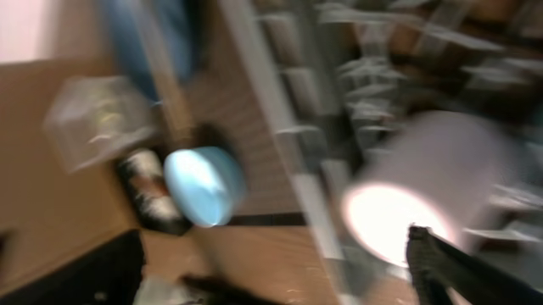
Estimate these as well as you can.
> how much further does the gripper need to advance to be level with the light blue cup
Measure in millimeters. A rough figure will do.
235 millimeters
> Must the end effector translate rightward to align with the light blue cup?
No
